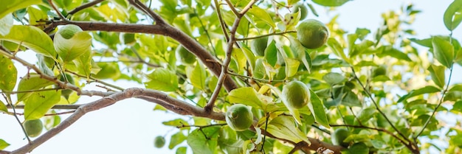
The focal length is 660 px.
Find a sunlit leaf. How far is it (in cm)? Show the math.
Position in the image: (285, 129)
Edge pixels: (269, 121), (309, 142)
Span in the image = √((309 − 269)² + (142 − 121)²) = 45 px
Physical span ≈ 7.5 cm
Depth = focal length × physical span / span in the image = 660 × 7.5 / 45 = 110.0 cm
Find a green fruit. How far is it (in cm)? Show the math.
Position in the image: (312, 34)
Edge pixels: (297, 29), (327, 37)
Span in the image = √((327 − 297)² + (37 − 29)²) = 31 px
Physical span ≈ 5.0 cm
Depth = focal length × physical span / span in the image = 660 × 5.0 / 31 = 106.5 cm
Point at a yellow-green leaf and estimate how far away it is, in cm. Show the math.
Position in the image: (40, 103)
Edge pixels: (24, 114), (60, 91)
Span in the image = √((60 − 24)² + (114 − 91)²) = 43 px
Physical span ≈ 6.9 cm
Depth = focal length × physical span / span in the image = 660 × 6.9 / 43 = 105.9 cm
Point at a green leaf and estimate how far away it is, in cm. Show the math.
Position in the image: (419, 92)
Edge pixels: (398, 99), (439, 88)
Span in the image = √((439 − 398)² + (99 − 88)²) = 42 px
Physical span ≈ 9.0 cm
Depth = focal length × physical span / span in the image = 660 × 9.0 / 42 = 141.4 cm
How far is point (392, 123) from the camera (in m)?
1.66
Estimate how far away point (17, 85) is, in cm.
106.3
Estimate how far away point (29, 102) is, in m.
1.06
